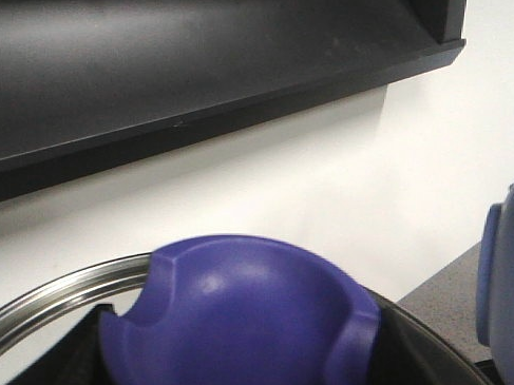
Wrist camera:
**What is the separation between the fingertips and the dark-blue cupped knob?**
Distance is 0.3 in.

